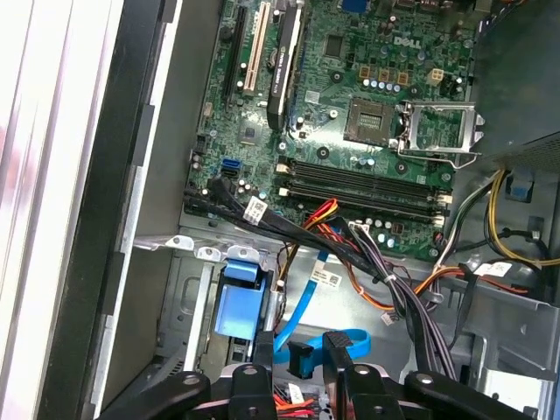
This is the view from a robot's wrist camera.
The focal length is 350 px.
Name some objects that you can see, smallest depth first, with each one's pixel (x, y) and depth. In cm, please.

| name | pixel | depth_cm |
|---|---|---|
| blue plastic latch | [234, 269] | 18.1 |
| blue plastic latch | [239, 311] | 18.4 |
| yellow cable | [493, 198] | 30.4 |
| metal CPU socket bracket | [460, 157] | 30.7 |
| black RAM slot | [423, 214] | 31.3 |
| black RAM slot | [239, 31] | 32.8 |
| green motherboard | [351, 73] | 33.2 |

